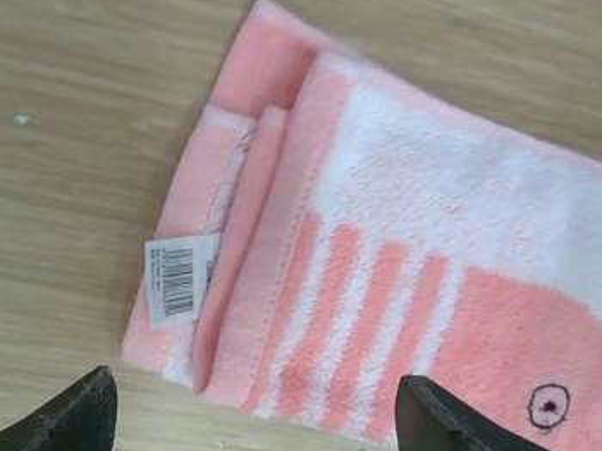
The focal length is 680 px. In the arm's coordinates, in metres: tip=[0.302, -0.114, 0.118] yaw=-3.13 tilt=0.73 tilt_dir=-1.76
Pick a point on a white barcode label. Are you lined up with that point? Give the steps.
White barcode label: at (178, 262)
Spot straight below the gripper: (216, 318)
Gap right in the image ≈ -0.013 m
Gap up in the image ≈ 0.020 m
Image right, in the arm's axes = (cos(yaw), sin(yaw)) = (cos(-3.13), sin(-3.13)) = (-1.000, -0.012)
Image up, in the arm's axes = (-sin(yaw), cos(yaw)) = (0.012, -1.000)
Move = gap right × image right + gap up × image up = -0.013 × (-1.000, -0.012) + 0.020 × (0.012, -1.000) = (0.013, -0.020) m
New position = tip + move = (0.302, -0.114) + (0.013, -0.020) = (0.315, -0.134) m
Length of the move = √(0.013² + (-0.020)²) = 0.024 m
Lined up (within 0.02 m)? 0.024 ≥ 0.02, so no
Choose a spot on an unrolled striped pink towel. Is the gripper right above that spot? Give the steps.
Unrolled striped pink towel: at (575, 295)
Spot straight below the gripper: (216, 318)
Gap right in the image ≈ 0.143 m
Gap up in the image ≈ 0.005 m
Image right, in the arm's axes = (cos(yaw), sin(yaw)) = (cos(-3.13), sin(-3.13)) = (-1.000, -0.012)
Image up, in the arm's axes = (-sin(yaw), cos(yaw)) = (0.012, -1.000)
Move = gap right × image right + gap up × image up = 0.143 × (-1.000, -0.012) + 0.005 × (0.012, -1.000) = (-0.143, -0.007) m
New position = tip + move = (0.302, -0.114) + (-0.143, -0.007) = (0.159, -0.121) m
Length of the move = √((-0.143)² + (-0.007)²) = 0.143 m
Lined up (within 0.02 m)? 0.143 ≥ 0.02, so no
